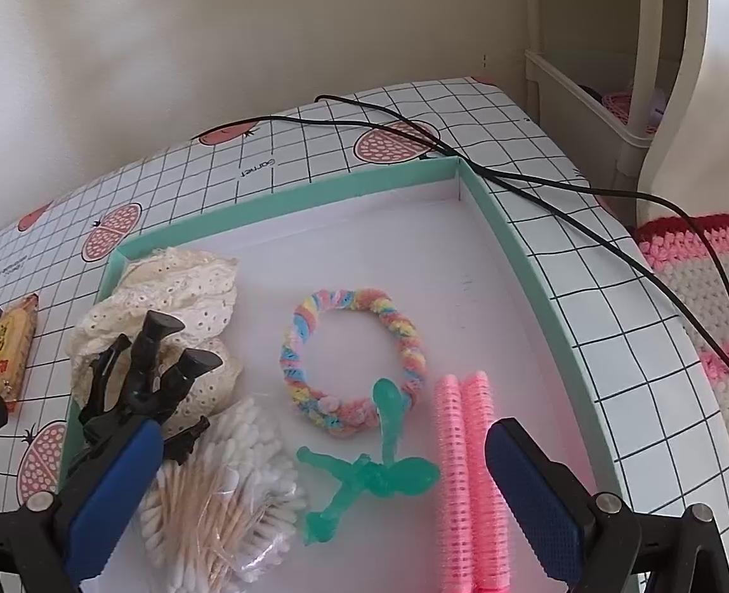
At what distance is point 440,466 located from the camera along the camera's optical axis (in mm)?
129

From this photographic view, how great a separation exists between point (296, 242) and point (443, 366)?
116mm

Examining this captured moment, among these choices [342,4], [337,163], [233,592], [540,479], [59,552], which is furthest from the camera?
[342,4]

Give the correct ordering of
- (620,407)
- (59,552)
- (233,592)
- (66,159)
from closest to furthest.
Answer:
(59,552) → (233,592) → (620,407) → (66,159)

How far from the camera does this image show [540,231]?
21.7cm

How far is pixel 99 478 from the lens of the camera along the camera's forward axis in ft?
0.209

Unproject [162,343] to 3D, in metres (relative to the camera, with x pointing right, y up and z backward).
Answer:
(-0.092, -0.022, -0.161)

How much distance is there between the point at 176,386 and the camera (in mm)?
133

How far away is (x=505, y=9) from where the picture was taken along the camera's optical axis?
34.5 centimetres

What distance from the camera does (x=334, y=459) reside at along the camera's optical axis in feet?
0.464

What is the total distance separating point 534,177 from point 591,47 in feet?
1.010

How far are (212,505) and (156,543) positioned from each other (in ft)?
0.109

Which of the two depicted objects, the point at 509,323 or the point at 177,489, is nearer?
the point at 177,489

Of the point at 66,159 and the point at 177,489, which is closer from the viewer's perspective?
the point at 177,489

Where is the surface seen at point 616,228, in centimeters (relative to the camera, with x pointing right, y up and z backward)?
(16.0, 4.3, -20.7)

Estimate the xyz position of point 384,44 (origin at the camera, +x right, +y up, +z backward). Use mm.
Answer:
(31, 286, -378)

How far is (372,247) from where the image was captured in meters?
0.221

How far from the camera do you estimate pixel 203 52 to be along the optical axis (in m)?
0.351

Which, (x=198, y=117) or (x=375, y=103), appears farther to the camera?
(x=198, y=117)

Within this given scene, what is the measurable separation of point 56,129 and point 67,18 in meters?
0.161

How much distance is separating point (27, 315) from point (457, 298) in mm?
310

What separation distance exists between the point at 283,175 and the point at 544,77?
0.322m

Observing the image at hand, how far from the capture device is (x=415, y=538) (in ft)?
0.423
